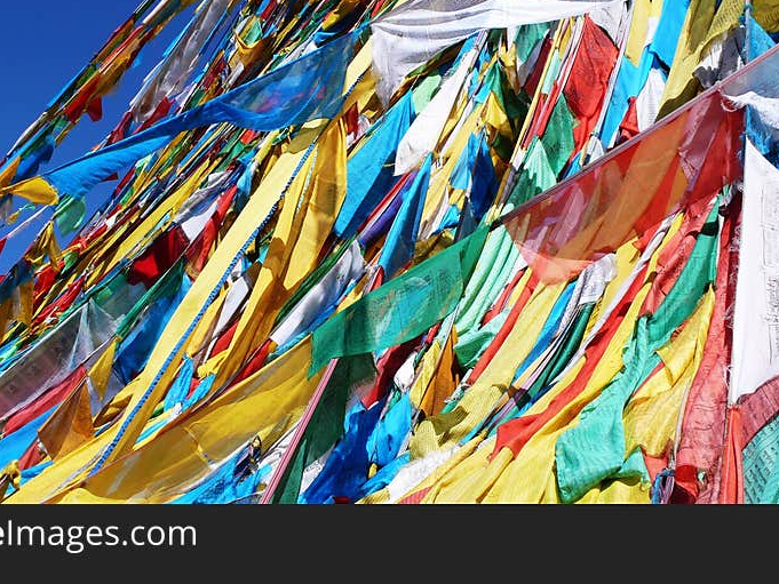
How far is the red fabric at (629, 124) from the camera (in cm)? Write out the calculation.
Opposite edges: (635, 97), (617, 145)
Actual size ≈ 28.4 cm
Size in the image = sqrt((635 - 617)^2 + (145 - 97)^2) = 51 px
Focal length ≈ 930 px
Depth = focal length * actual size / size in the image = 930 * 28.4 / 51 = 517.9 cm
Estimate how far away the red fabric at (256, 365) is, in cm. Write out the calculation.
Opposite edges: (270, 340), (231, 386)
Actual size ≈ 23.0 cm
Size in the image = sqrt((270 - 231)^2 + (386 - 340)^2) = 60 px
Depth = focal length * actual size / size in the image = 930 * 23.0 / 60 = 356.5 cm
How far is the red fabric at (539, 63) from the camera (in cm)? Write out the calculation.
Opposite edges: (551, 38), (526, 94)
Actual size ≈ 37.3 cm
Size in the image = sqrt((551 - 526)^2 + (94 - 38)^2) = 61 px
Depth = focal length * actual size / size in the image = 930 * 37.3 / 61 = 568.7 cm
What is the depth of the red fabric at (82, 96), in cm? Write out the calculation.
Opposite edges: (94, 76), (94, 121)
Actual size ≈ 30.0 cm
Size in the image = 121 - 76 = 45 px
Depth = focal length * actual size / size in the image = 930 * 30.0 / 45 = 620.0 cm
